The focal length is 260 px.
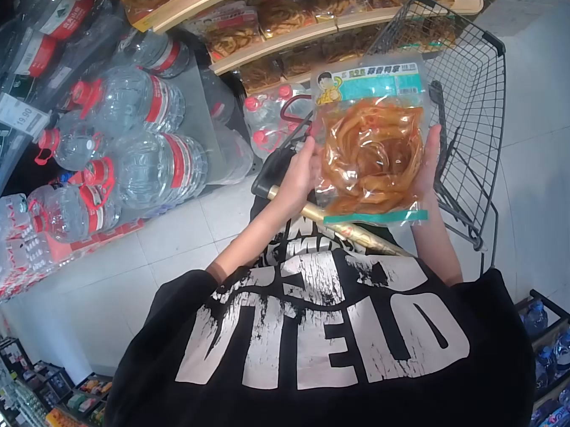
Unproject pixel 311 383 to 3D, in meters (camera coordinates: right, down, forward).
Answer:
(0.020, 0.139, 0.180)

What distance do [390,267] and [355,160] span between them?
0.163 meters

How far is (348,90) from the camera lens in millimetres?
348

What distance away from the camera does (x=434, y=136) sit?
297 millimetres

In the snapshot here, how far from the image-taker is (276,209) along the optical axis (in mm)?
373

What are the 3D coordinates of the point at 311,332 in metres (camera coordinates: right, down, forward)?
(0.027, 0.123, 0.249)

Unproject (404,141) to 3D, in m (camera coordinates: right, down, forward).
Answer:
(0.164, -0.100, 0.324)

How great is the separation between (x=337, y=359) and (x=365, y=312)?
7.2 cm

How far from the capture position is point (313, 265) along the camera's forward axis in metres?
0.348

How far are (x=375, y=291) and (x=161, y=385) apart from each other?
238 millimetres

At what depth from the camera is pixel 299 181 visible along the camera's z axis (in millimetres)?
370

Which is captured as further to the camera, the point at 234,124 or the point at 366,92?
the point at 234,124

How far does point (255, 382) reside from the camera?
176 mm

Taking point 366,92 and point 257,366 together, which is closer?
point 257,366

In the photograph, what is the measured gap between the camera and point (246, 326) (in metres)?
0.224

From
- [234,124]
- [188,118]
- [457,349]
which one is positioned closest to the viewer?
[457,349]

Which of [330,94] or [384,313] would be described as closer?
[384,313]

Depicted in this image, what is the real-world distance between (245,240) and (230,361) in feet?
0.689

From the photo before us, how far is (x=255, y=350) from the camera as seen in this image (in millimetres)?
206

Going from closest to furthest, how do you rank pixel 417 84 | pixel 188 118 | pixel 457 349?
pixel 457 349 → pixel 417 84 → pixel 188 118

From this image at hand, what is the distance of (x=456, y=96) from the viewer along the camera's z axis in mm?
773

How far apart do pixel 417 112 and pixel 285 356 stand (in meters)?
0.342

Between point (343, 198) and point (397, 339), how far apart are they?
0.238 meters
